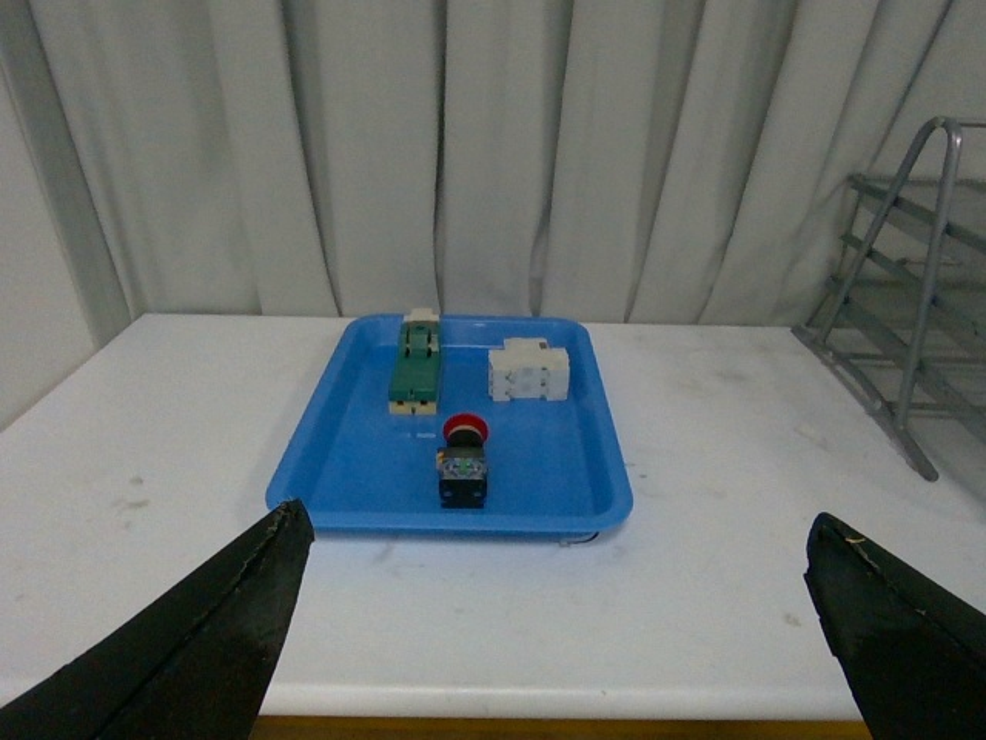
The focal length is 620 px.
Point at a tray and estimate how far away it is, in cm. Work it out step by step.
Location: (347, 447)
Edges: (300, 420), (614, 431)
Size in pixels = √((614 - 300)² + (431 - 420)²) = 314 px
Physical size ≈ 26.1 cm
Distance from the camera = focal length × physical size / size in pixels = 620 × 26.1 / 314 = 51.5 cm
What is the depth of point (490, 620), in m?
0.384
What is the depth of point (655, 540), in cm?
44.7
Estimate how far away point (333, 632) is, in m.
0.375
